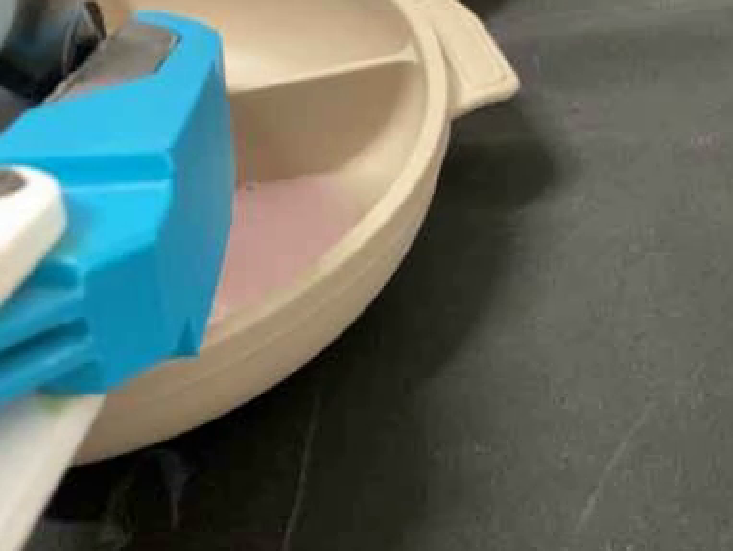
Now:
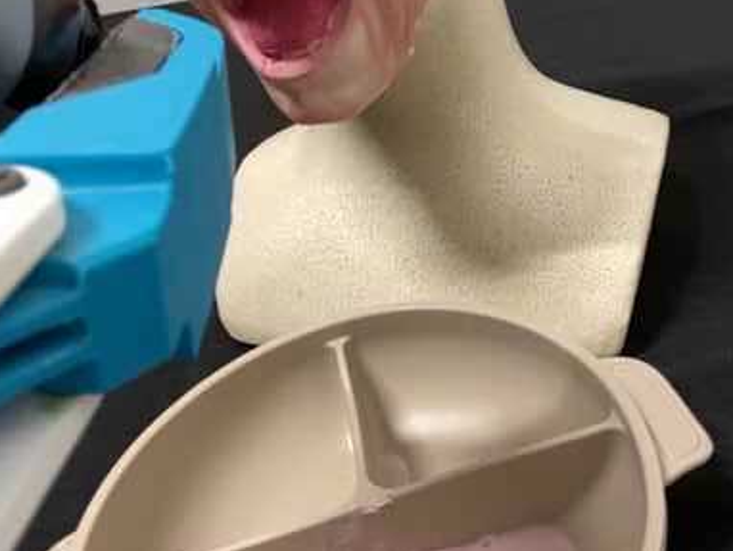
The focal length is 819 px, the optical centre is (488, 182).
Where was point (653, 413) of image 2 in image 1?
[456, 48]
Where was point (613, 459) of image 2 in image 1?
[402, 98]
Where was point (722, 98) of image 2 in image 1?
out of view
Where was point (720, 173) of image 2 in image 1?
out of view
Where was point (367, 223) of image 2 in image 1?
out of view
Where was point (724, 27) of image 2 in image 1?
out of view
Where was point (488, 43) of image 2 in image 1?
out of view
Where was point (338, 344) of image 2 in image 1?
out of view
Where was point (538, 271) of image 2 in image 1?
out of view
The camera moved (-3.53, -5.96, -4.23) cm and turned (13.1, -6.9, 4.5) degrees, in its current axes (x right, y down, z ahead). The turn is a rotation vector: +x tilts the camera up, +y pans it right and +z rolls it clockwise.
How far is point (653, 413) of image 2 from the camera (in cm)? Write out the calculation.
Same point in image 1: (456, 48)
Lens distortion: small
Corrected for the turn = (456, 48) rotated by (-13.1, 6.9, -4.5) degrees = (552, 235)
Parallax in y = 235 − 413 = -178 px
Pixels from centre = 235 − 182 = 53 px
Depth = (focal length × move down − pixels from centre × move ahead) ÷ parallax = (819 × (-5.96) − 53 × (-4.23)) ÷ (-178) = (-4881.24 − (-224.19)) ÷ (-178) = -4657.05 ÷ (-178) = 26.2 cm
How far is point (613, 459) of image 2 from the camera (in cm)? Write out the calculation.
Same point in image 1: (402, 98)
Lens distortion: small
Corrected for the turn = (402, 98) rotated by (-13.1, 6.9, -4.5) degrees = (502, 289)
Parallax in y = 289 − 459 = -170 px
Pixels from centre = 289 − 182 = 107 px
Depth = (focal length × move down − pixels from centre × move ahead) ÷ parallax = (819 × (-5.96) − 107 × (-4.23)) ÷ (-170) = (-4881.24 − (-452.61)) ÷ (-170) = -4428.63 ÷ (-170) = 26.1 cm
